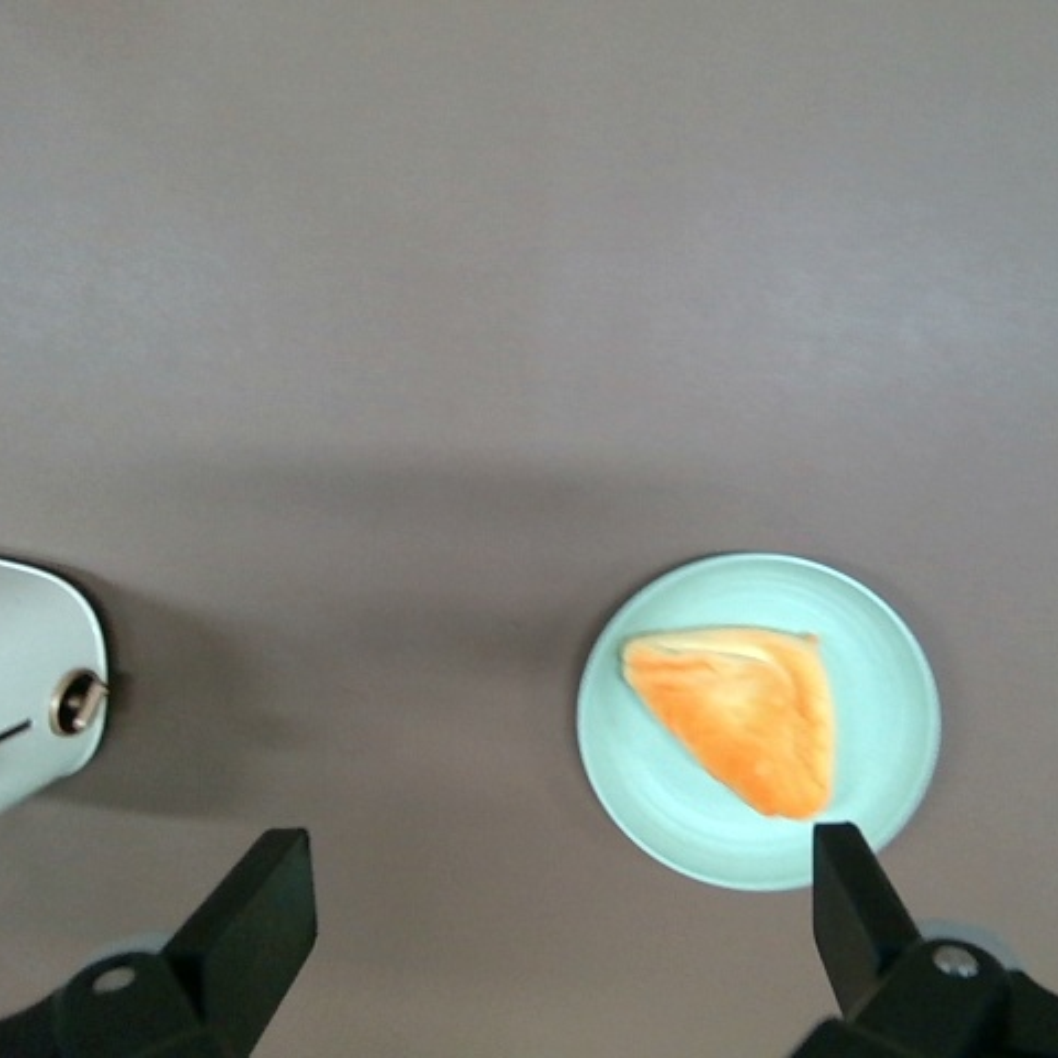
Wider than 5 centimeters? I mean the slice. Return JSON.
=> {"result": true}
Find the depth of the slice. (Unit: centimetres) Return JSON.
=> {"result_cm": 45.7}
